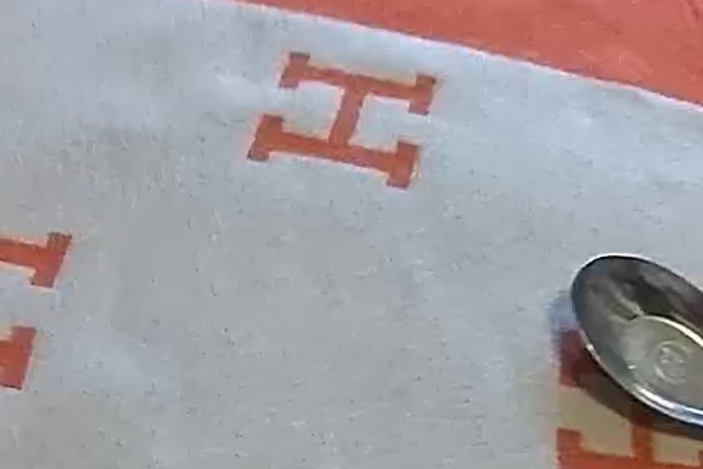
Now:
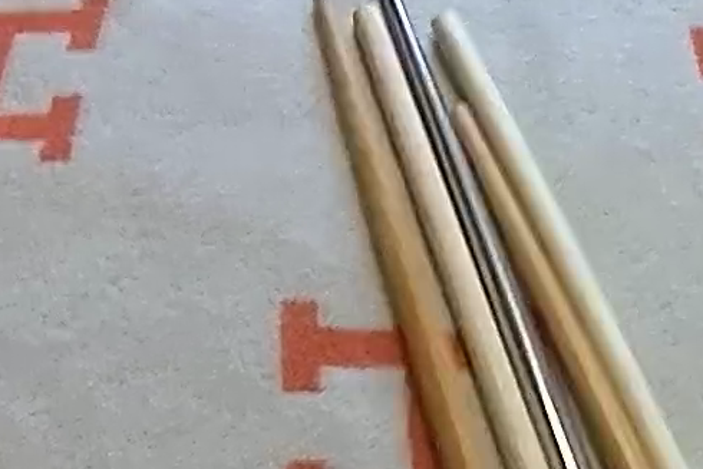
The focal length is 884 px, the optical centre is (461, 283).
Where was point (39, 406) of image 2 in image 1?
out of view
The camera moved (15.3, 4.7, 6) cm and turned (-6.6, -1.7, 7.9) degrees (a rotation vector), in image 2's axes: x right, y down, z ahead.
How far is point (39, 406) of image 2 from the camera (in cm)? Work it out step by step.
In image 1: out of view, so can't triangulate
Depth ≈ 13.3 cm
